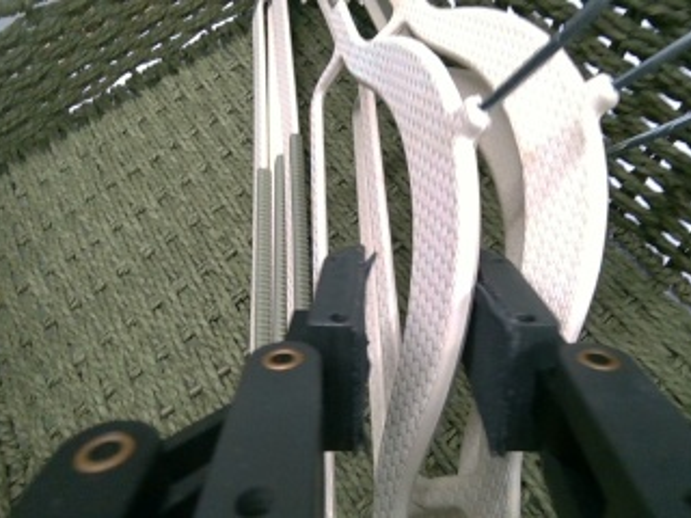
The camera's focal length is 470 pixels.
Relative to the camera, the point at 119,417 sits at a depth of 194 mm.
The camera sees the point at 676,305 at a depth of 173 mm.
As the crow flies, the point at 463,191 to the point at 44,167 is 259 mm.
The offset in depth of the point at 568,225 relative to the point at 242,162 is -155 mm.
